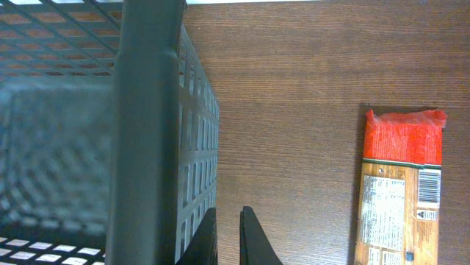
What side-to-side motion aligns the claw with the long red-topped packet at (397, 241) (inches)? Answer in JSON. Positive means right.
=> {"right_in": 7.4}
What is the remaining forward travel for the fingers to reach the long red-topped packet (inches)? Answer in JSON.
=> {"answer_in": 4.9}
